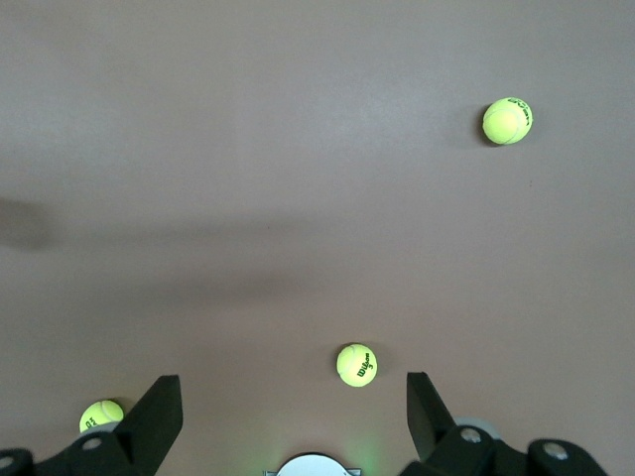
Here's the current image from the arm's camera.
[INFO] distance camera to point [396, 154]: 607 millimetres
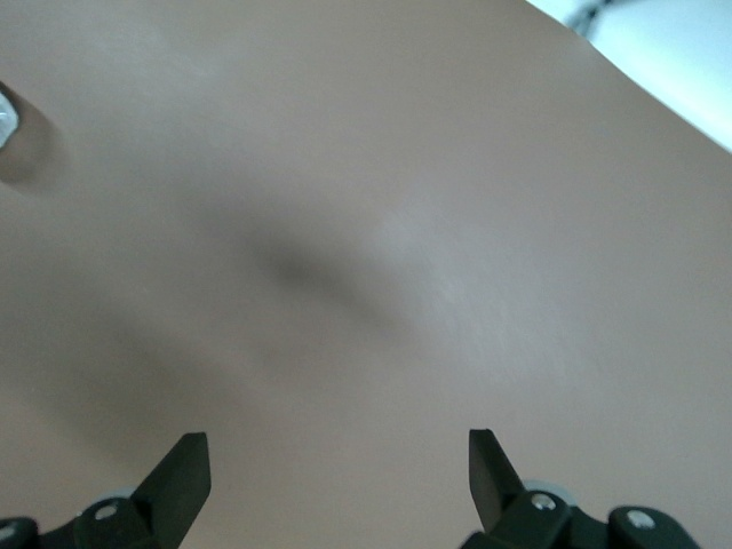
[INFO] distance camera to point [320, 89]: 391 millimetres
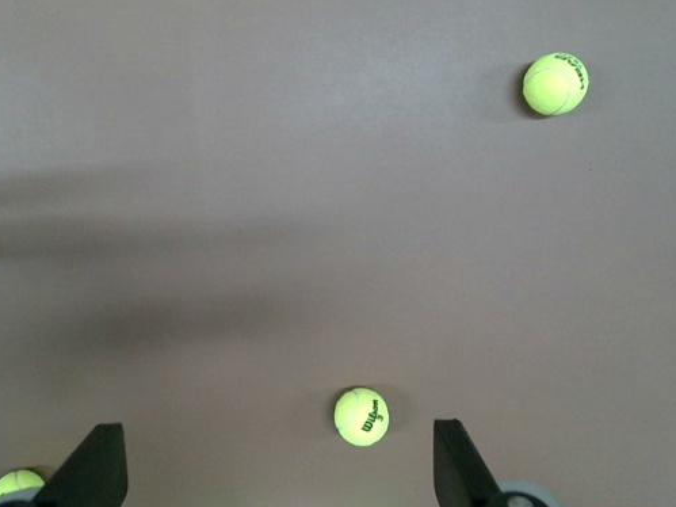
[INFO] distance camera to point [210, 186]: 626 millimetres
